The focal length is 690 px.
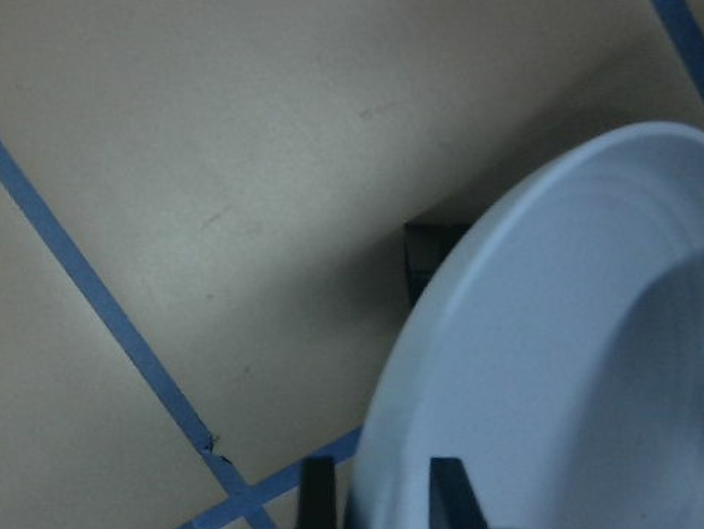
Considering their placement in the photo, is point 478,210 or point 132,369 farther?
point 132,369

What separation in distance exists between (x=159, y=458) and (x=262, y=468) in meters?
0.04

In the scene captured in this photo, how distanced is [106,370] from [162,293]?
42 millimetres

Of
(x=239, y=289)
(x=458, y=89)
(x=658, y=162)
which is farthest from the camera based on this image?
(x=239, y=289)

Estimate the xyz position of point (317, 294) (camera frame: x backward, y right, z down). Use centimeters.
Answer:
(-27.0, -1.4, 1.2)

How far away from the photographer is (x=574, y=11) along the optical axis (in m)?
0.24

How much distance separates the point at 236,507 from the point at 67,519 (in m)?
0.08

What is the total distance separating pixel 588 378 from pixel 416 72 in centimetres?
12.1

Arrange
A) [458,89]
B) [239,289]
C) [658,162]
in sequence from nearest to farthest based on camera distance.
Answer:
1. [658,162]
2. [458,89]
3. [239,289]

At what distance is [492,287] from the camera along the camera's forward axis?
18.7 centimetres

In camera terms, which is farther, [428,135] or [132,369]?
[132,369]

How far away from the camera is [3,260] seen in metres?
0.27

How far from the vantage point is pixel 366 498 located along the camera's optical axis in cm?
13.8

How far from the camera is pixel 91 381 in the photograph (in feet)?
0.93

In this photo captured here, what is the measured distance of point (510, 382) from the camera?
0.20 metres

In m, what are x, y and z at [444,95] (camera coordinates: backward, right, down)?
(-0.250, 0.034, -0.061)

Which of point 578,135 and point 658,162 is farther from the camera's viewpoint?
point 578,135

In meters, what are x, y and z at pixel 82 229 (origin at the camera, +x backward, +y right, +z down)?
(-0.269, -0.106, -0.014)

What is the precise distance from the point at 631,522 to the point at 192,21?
0.768ft

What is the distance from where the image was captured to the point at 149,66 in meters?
0.25

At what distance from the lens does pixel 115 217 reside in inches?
10.51

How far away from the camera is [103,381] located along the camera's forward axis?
28.3cm

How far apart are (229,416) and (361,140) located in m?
0.12
